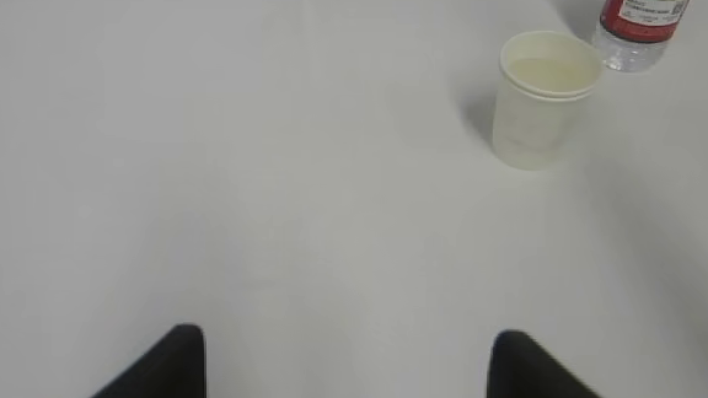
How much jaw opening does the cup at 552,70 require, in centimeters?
Around 6.2 centimeters
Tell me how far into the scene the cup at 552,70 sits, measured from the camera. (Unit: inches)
Around 17.0 inches
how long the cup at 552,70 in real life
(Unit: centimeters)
Around 10.1 centimeters
